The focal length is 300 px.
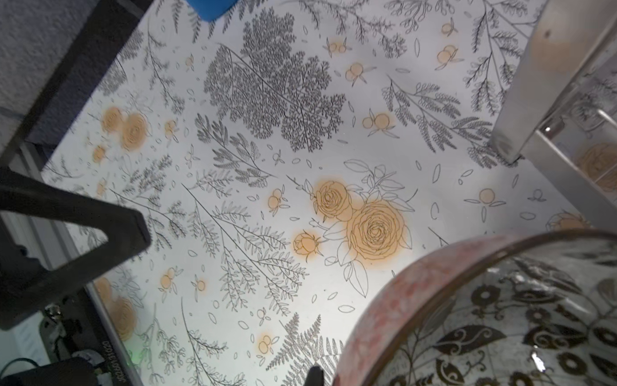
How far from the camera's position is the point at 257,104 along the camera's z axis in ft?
0.914

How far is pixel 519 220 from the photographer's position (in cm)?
17.7

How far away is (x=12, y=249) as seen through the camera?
13.1 cm

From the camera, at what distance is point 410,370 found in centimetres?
11.7

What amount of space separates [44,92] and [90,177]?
13.8 centimetres

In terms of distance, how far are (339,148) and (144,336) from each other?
24.7 cm

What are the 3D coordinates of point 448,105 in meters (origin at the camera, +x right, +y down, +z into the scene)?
(0.100, -0.058, 0.208)

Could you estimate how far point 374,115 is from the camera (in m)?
0.230

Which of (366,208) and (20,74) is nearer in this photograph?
(366,208)

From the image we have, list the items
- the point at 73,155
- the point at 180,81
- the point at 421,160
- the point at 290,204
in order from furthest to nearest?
the point at 73,155 > the point at 180,81 > the point at 290,204 > the point at 421,160

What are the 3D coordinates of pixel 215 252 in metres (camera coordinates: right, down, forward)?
(-0.082, 0.050, 0.271)

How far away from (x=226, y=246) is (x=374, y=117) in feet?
0.530

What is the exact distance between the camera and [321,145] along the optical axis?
0.244 m

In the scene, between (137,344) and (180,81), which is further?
(180,81)

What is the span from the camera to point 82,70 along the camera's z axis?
1.369ft

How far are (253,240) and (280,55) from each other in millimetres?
155

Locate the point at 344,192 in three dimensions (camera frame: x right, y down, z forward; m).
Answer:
(0.029, 0.000, 0.229)

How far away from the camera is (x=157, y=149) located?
1.057 feet

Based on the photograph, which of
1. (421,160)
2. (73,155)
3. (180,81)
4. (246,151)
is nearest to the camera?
(421,160)

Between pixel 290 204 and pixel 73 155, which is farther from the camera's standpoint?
pixel 73 155

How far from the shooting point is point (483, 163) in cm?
19.2

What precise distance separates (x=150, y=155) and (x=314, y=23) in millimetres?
204

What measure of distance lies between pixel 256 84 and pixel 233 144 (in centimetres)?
5.5
